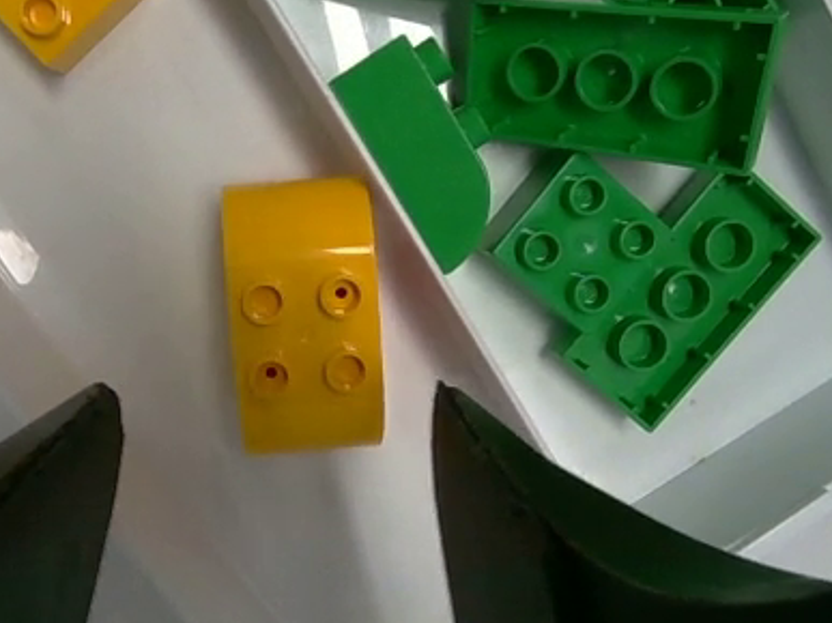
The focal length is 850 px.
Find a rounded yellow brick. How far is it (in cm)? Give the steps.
Position in the image: (302, 314)
Edges: (292, 182), (315, 449)
Size in the image = sqrt((315 - 292)^2 + (449 - 182)^2) = 268 px
True size: about 5.9 cm
Distance = focal length * true size / size in the image = 850 * 5.9 / 268 = 18.7 cm
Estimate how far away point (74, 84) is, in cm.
20.4
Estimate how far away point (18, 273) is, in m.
0.211
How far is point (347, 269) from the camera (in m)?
0.178
